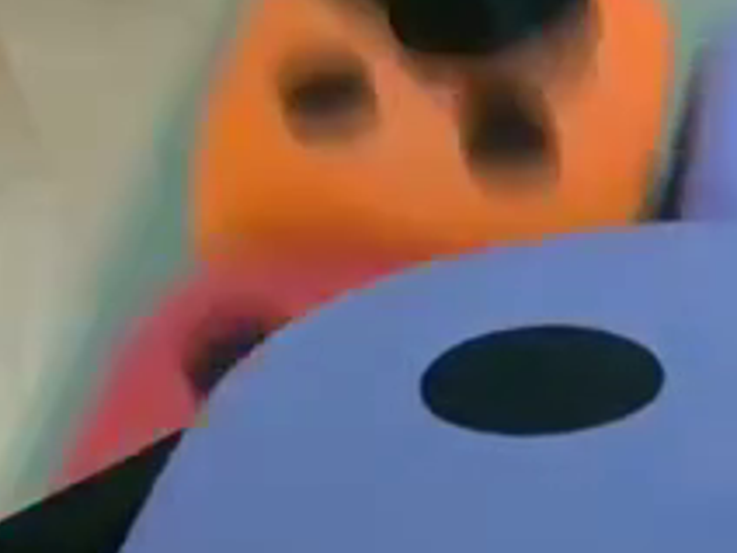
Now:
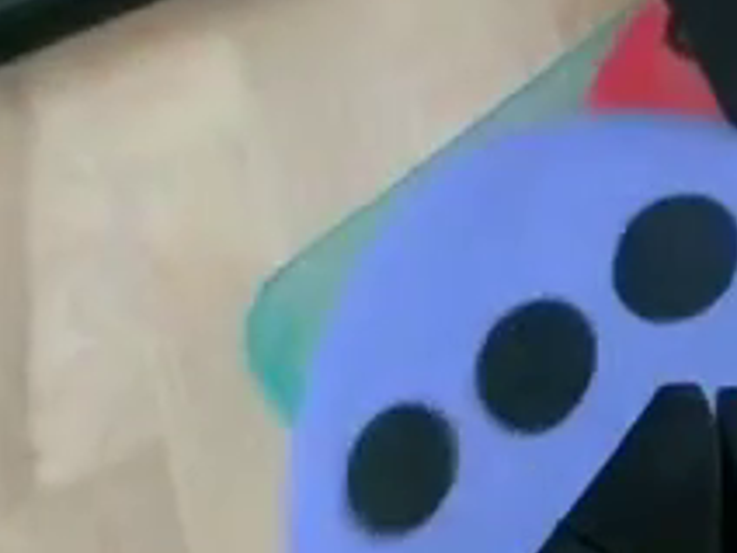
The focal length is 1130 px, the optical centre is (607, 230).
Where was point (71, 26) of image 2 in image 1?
out of view
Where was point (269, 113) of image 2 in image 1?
out of view
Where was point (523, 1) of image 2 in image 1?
out of view
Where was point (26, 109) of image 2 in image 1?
out of view
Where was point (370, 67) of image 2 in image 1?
out of view
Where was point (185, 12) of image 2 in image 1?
out of view
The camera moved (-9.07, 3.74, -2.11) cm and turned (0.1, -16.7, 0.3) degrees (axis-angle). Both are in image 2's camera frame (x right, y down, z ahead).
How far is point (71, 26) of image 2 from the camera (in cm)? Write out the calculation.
Match in image 1: out of view, so can't triangulate
Depth by eye ~ 34.3 cm
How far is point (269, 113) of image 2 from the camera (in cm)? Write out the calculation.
Match in image 1: out of view, so can't triangulate
Depth by eye ~ 32.0 cm
